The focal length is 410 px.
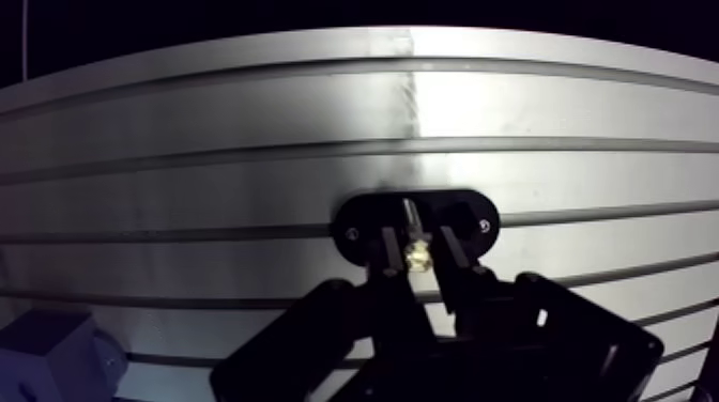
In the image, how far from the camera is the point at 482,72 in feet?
0.774

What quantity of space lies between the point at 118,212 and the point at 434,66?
9.13 inches

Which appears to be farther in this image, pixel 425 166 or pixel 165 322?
pixel 165 322

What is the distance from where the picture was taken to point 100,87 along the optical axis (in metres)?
0.237

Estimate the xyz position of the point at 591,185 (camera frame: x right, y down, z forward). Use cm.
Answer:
(17.2, -1.4, 24.8)

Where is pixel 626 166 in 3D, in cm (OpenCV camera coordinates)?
(20.4, -2.8, 24.5)

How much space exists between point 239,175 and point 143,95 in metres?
0.085

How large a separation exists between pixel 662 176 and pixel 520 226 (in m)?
0.133

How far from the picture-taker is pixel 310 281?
26.4cm

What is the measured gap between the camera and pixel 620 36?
0.752ft

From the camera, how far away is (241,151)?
0.821 feet

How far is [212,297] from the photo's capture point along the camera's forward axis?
0.875ft

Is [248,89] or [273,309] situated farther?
[273,309]

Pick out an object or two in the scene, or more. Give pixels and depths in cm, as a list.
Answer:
- black oval holder (473, 227): 23.8 cm

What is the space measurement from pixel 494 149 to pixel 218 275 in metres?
0.199

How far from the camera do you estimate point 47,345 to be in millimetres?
219

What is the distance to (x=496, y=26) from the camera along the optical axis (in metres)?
0.232
